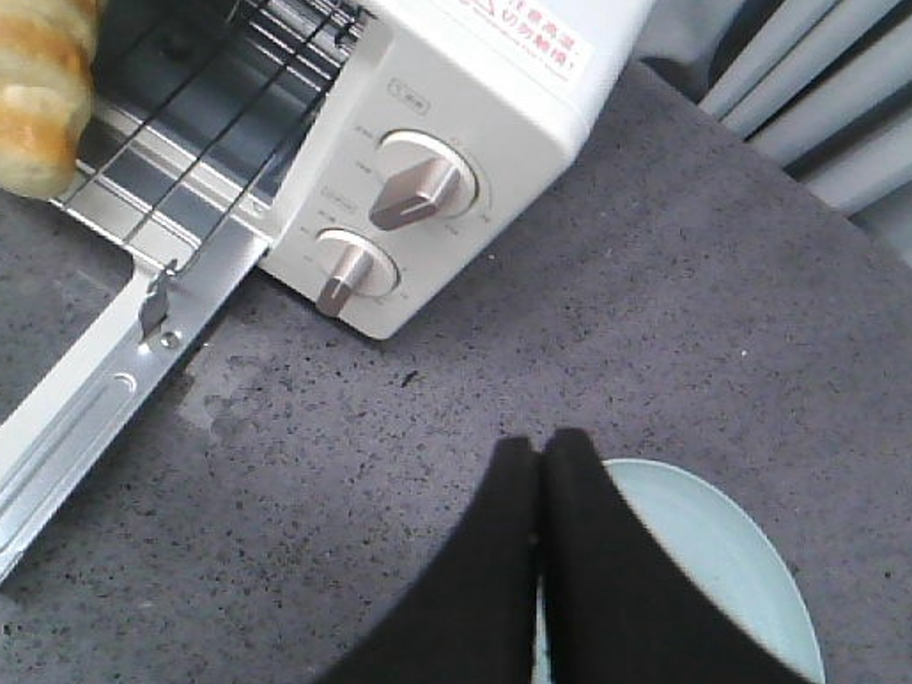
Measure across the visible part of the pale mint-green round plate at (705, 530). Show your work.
Actual size ≈ 13.4 cm
Edges: (630, 459), (817, 645)
Size in the image = √((817 − 630)² + (645 − 459)²) = 264 px
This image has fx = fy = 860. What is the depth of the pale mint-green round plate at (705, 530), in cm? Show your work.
Depth = focal length × actual size ÷ size in the image = 860 × 13.4 ÷ 264 = 43.7 cm
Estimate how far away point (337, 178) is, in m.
0.309
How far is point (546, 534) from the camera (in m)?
0.089
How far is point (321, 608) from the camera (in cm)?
36.3
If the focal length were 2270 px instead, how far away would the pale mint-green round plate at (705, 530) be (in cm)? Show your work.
Depth = focal length × actual size ÷ size in the image = 2270 × 13.4 ÷ 264 = 115.2 cm
